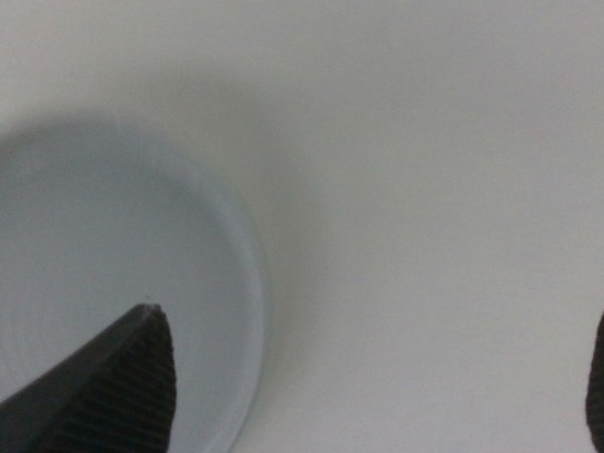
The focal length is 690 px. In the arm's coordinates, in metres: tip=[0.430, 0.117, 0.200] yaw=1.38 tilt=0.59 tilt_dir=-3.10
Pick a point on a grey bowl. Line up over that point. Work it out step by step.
Grey bowl: at (69, 285)
Spot straight below the gripper: (425, 351)
Error right in the picture ≈ -0.169 m
Error up in the picture ≈ 0.031 m
Picture right, in the arm's axes = (cos(yaw), sin(yaw)) = (cos(1.38), sin(1.38)) = (0.190, 0.982)
Picture up, in the arm's axes = (-sin(yaw), cos(yaw)) = (-0.982, 0.190)
Move = error right × picture right + error up × picture up = -0.169 × (0.190, 0.982) + 0.031 × (-0.982, 0.190) = (-0.063, -0.160) m
New position = tip + move = (0.430, 0.117) + (-0.063, -0.160) = (0.367, -0.043) m
Length of the move = √((-0.063)² + (-0.160)²) = 0.172 m
Already lined up (within 0.02 m)? 0.172 ≥ 0.02, so no
